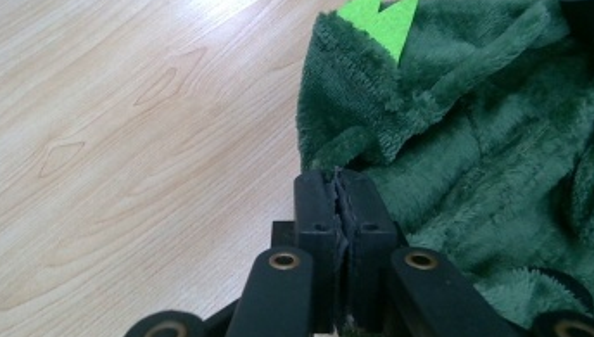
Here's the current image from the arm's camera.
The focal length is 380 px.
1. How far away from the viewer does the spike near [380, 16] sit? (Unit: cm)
11.9
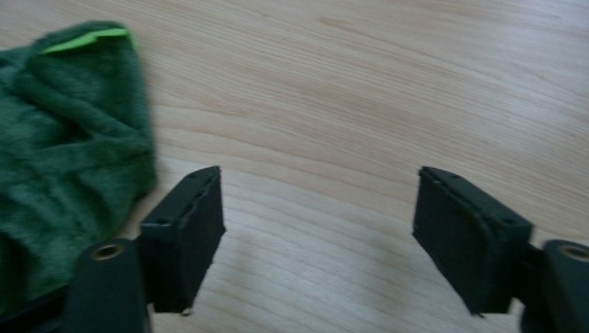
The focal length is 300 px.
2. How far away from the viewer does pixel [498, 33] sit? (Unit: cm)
18.4
